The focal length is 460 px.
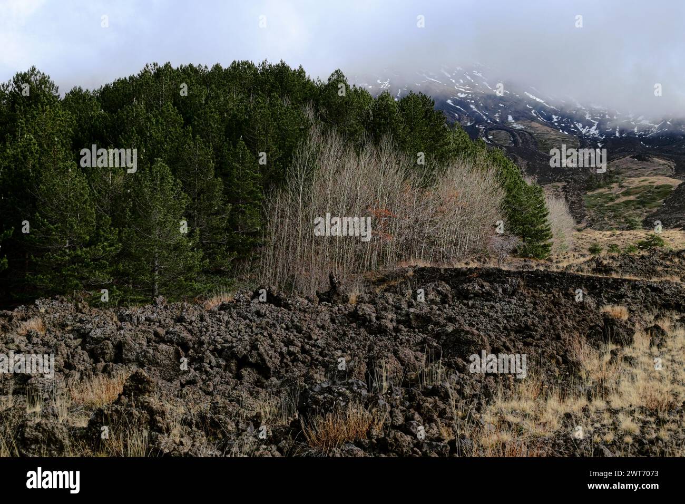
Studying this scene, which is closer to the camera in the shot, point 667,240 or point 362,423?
point 362,423

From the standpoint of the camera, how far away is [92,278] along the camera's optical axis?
64.3 feet

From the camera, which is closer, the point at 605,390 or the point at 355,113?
the point at 605,390

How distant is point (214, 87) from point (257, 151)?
11.1 m

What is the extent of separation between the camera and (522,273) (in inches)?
829

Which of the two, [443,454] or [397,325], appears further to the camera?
[397,325]

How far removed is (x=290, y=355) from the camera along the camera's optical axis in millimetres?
8633

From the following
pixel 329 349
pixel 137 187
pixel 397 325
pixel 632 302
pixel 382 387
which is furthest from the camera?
pixel 137 187

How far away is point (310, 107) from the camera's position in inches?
1535

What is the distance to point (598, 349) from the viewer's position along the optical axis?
9602 millimetres

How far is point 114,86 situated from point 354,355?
3577 centimetres

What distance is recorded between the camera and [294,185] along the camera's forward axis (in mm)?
30875

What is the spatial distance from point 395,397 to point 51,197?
18843mm

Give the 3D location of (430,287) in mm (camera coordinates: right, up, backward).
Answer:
(3125, -1248, -16281)

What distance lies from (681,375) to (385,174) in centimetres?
2666

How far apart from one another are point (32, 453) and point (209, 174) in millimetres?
23248

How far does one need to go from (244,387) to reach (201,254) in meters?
17.3

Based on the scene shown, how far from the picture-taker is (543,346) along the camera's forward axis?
30.1ft

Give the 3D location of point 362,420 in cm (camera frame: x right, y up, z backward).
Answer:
(22, -188, -511)

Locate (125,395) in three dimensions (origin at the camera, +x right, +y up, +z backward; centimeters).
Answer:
(-268, -177, -566)

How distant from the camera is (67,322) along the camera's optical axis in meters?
10.2

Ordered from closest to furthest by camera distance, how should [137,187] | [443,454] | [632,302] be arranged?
1. [443,454]
2. [632,302]
3. [137,187]

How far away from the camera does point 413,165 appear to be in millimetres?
35656
